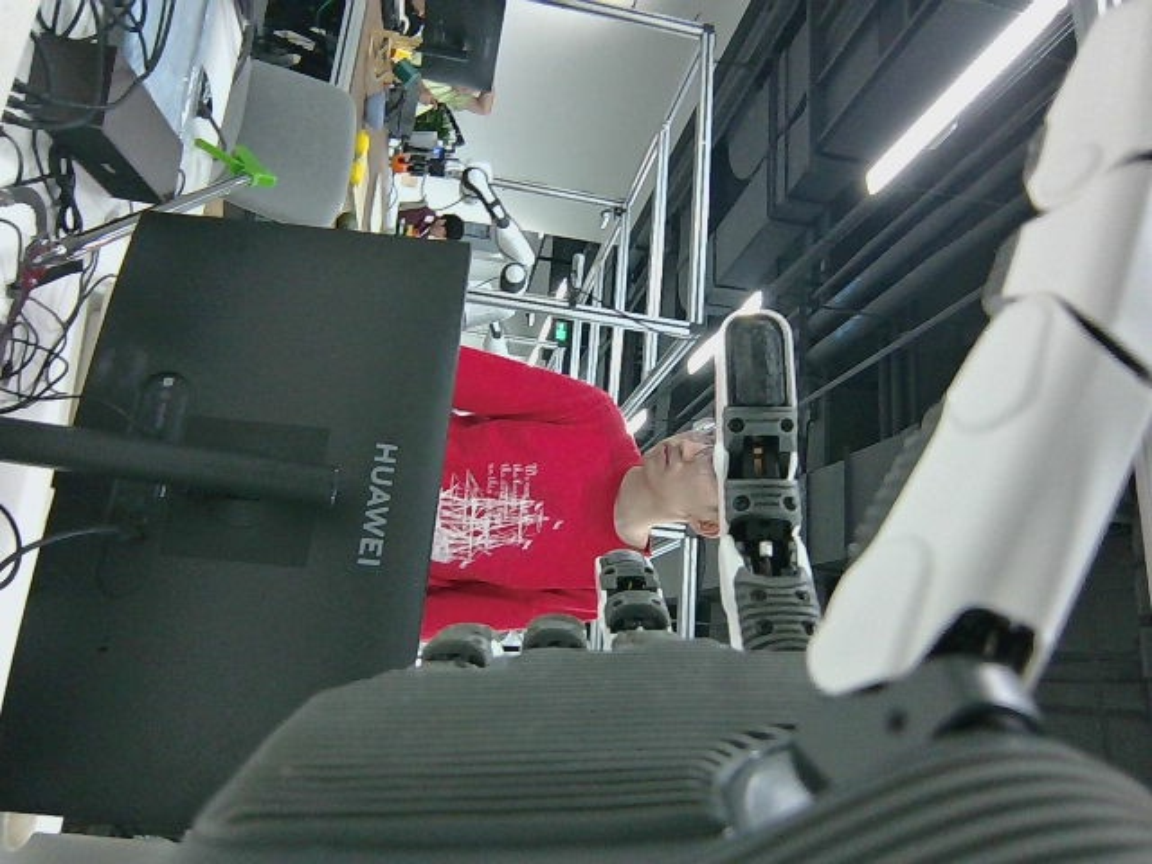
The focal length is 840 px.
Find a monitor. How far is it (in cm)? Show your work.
Position in the image: (281, 342)
Opposite edges: (54, 504), (427, 555)
Apparent size = √((427 − 54)² + (555 − 504)²) = 376 px
True size ≈ 32.0 cm
Distance from the camera = focal length × true size ÷ apparent size = 840 × 32.0 ÷ 376 = 71.5 cm
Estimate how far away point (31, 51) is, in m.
0.752
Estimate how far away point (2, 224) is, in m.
0.706
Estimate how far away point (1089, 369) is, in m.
0.125
